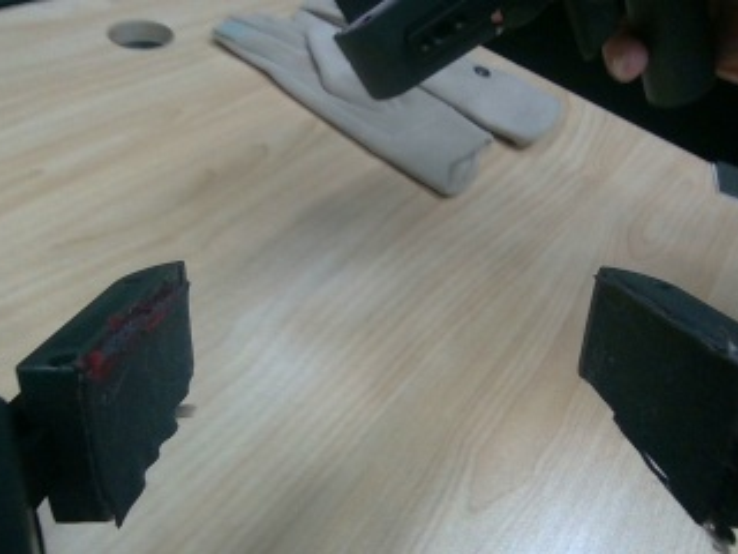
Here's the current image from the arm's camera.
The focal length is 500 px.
What's the z-distance of the spot at pixel <490, 407> from the camera?
A: 511 millimetres
B: 234 millimetres
C: 1117 millimetres
D: 107 millimetres
Answer: B: 234 millimetres
How long would a straight line from the spot at pixel <467, 132> to the spot at pixel <490, 407> be?
A: 384 millimetres
B: 212 millimetres
C: 116 millimetres
Answer: B: 212 millimetres
Depth reading at the spot at pixel <19, 125>?
A: 139 millimetres
B: 295 millimetres
Answer: B: 295 millimetres
